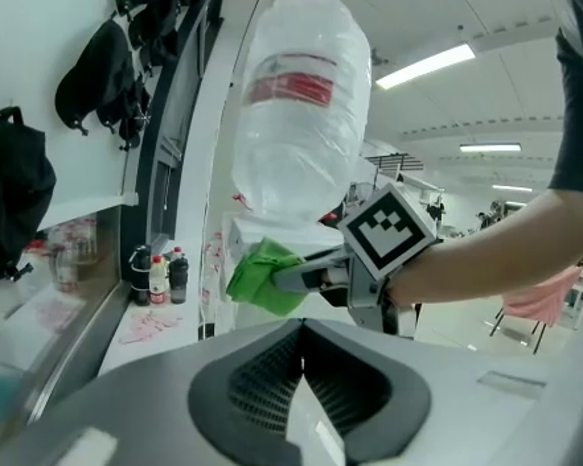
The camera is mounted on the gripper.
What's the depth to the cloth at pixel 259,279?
Maybe 260mm.
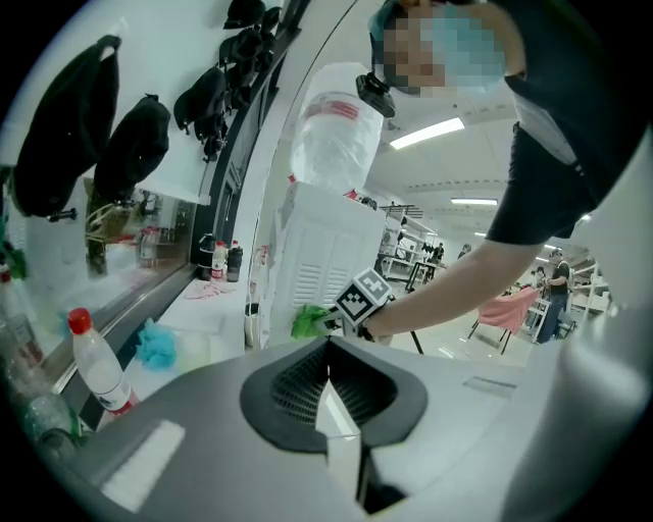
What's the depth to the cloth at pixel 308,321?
Maybe 365mm.
